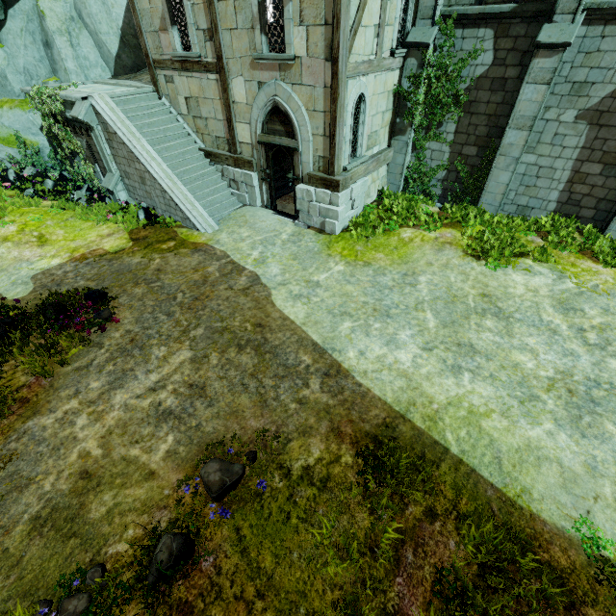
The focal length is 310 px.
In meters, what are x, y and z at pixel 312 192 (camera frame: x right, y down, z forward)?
(0.14, -3.77, 10.02)

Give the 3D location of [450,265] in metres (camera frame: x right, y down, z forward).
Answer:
(4.25, -1.27, 9.15)

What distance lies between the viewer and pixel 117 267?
959cm

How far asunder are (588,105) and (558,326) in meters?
6.76

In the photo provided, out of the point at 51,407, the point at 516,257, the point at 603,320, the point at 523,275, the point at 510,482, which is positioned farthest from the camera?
the point at 516,257

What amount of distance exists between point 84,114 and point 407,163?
38.9 ft

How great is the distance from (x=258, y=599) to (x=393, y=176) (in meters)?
13.0

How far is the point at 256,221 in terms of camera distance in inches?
457

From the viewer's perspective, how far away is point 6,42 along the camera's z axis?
14.2m

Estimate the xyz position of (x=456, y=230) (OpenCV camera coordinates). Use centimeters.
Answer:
(493, -257, 1022)

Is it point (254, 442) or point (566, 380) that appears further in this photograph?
point (566, 380)

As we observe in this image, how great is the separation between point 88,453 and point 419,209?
11.4 metres

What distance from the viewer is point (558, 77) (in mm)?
8852

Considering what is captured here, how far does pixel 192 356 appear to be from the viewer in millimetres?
6902

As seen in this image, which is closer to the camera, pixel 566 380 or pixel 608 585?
pixel 608 585

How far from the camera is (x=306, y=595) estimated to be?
3.80 m

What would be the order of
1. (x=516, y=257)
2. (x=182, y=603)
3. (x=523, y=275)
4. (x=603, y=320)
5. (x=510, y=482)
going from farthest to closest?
(x=516, y=257)
(x=523, y=275)
(x=603, y=320)
(x=510, y=482)
(x=182, y=603)

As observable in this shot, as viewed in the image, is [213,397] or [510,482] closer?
[510,482]

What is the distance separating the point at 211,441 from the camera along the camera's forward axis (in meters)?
5.55

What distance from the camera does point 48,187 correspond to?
13180 millimetres

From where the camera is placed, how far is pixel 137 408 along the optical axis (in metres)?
5.95

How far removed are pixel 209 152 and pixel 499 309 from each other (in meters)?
11.6

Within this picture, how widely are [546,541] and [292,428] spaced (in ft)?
13.1
